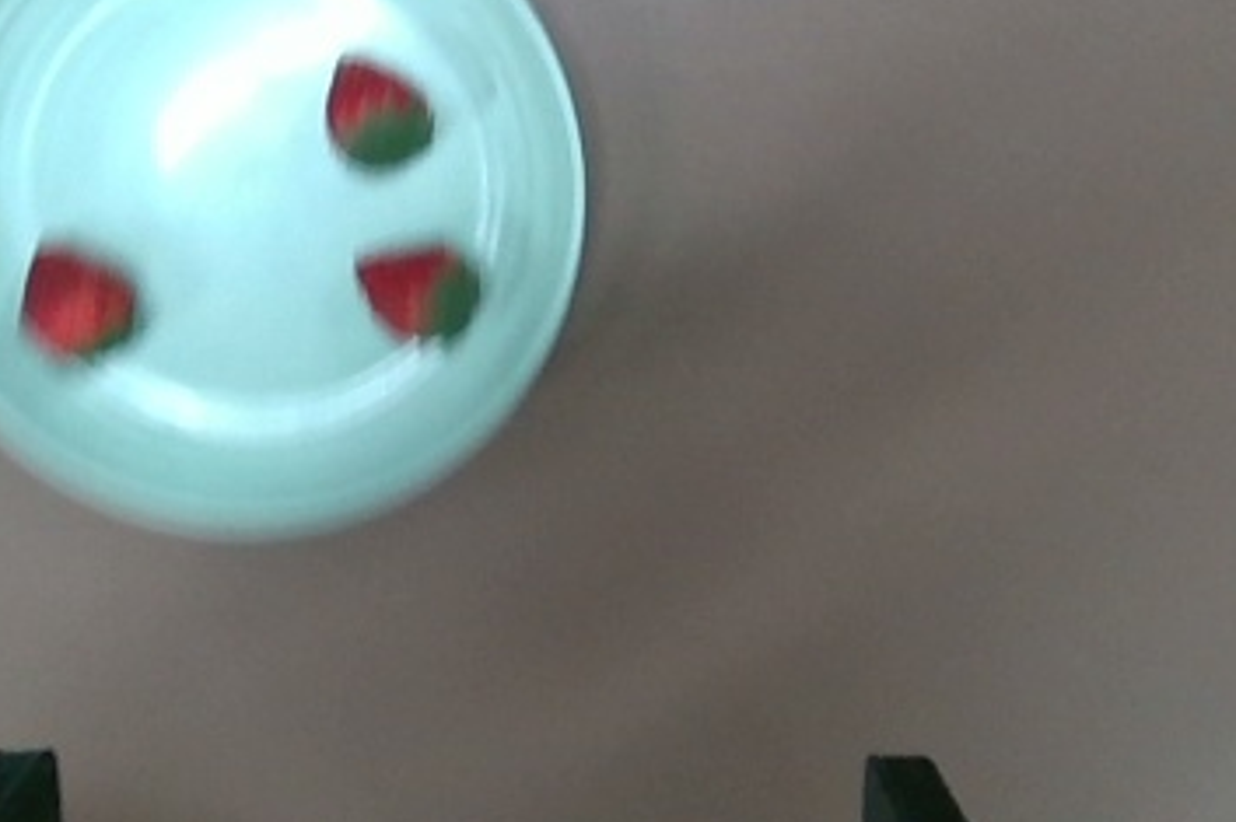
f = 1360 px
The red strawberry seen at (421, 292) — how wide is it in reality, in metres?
0.032 metres

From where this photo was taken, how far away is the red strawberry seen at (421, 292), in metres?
0.394 metres

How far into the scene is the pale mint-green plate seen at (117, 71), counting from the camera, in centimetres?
39.8 centimetres

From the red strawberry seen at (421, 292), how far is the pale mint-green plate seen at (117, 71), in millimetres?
111 millimetres

